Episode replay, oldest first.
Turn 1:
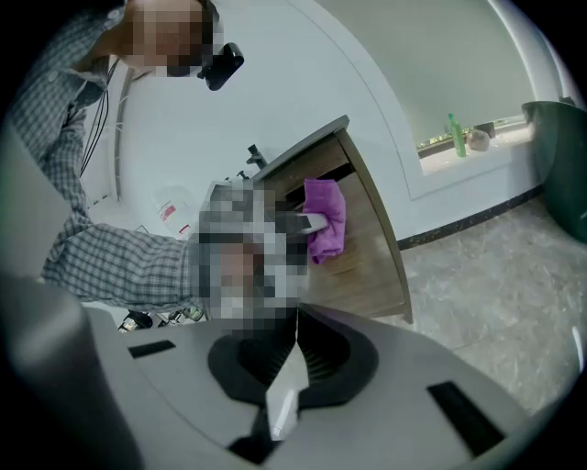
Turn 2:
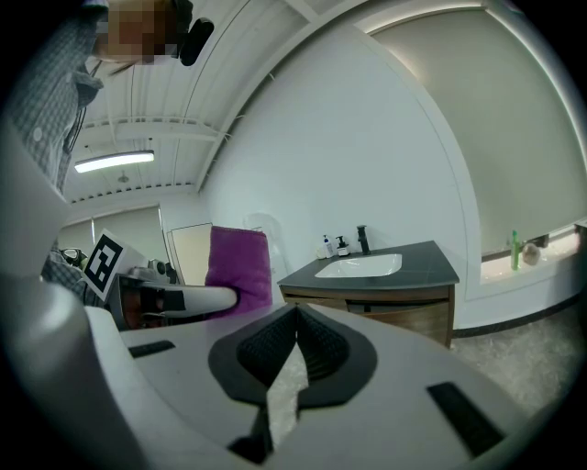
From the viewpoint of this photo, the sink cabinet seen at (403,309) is 14.6in away.
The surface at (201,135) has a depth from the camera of 62.6in.
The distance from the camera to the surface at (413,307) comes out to 13.8in.
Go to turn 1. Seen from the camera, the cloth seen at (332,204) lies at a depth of 8.9in.
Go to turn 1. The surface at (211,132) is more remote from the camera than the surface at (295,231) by 18.6in.
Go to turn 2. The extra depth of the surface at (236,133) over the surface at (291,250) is 11.4in.
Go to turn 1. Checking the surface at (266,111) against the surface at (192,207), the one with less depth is the surface at (266,111).
